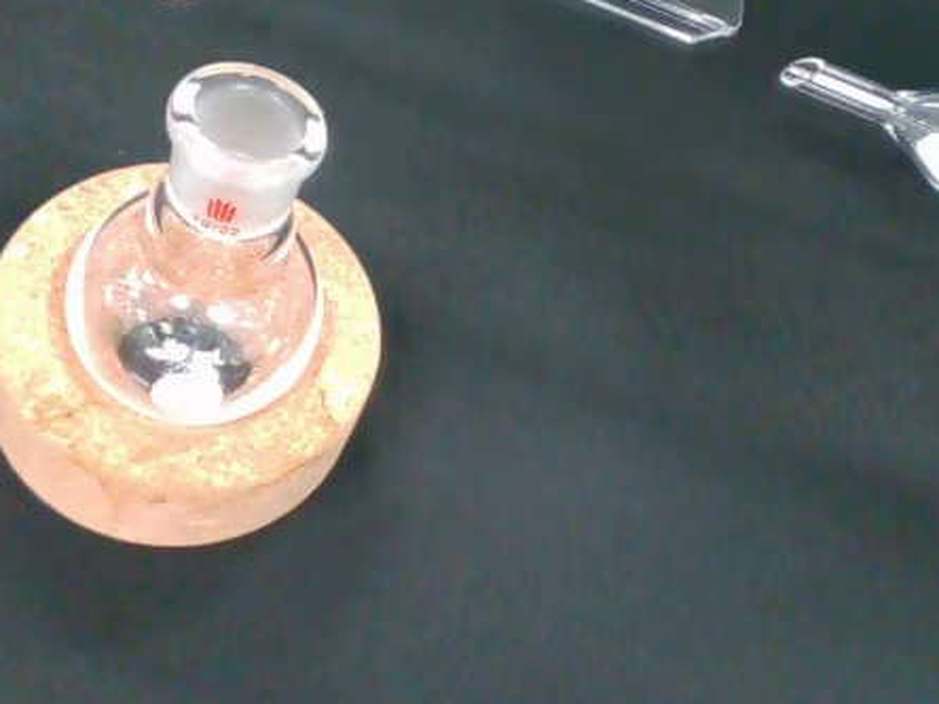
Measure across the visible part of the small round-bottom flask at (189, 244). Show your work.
True size ≈ 4.3 cm
Edge pixels: (82, 242), (306, 247)
Size in pixels = √((306 - 82)² + (247 - 242)²) = 224 px
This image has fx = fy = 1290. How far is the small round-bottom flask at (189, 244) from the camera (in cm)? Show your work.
Depth = focal length · true size / size in pixels = 1290 · 4.3 / 224 = 24.8 cm
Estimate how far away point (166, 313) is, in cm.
24.7
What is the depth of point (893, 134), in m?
0.41
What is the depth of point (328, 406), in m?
0.27
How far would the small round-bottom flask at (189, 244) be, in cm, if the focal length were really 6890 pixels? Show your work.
Depth = focal length · true size / size in pixels = 6890 · 4.3 / 224 = 132.3 cm
